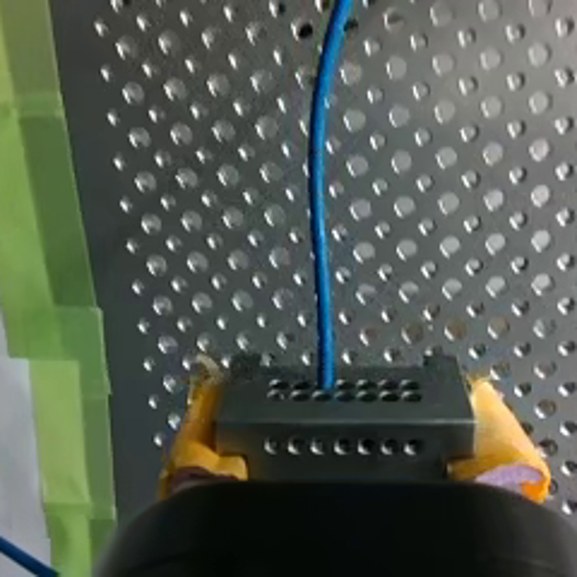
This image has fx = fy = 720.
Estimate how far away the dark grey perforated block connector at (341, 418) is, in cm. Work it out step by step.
True size ≈ 4.0 cm
Opposite edges: (217, 418), (472, 418)
Size in the image = 472 − 217 = 255 px
Distance from the camera = focal length × true size ÷ size in the image = 720 × 4.0 ÷ 255 = 11.3 cm
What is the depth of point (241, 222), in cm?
33.8
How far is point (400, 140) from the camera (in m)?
0.321
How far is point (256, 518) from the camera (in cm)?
8.1
